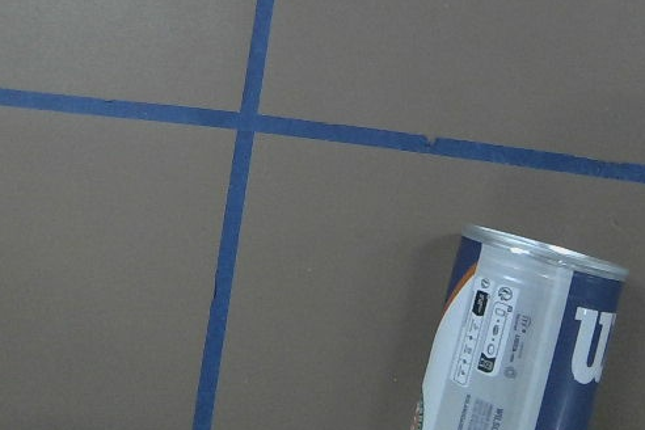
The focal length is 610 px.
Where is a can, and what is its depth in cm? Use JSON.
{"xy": [515, 367], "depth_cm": 24.8}
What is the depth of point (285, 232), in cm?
33.4
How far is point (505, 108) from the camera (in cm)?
33.2
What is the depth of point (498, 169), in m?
0.329
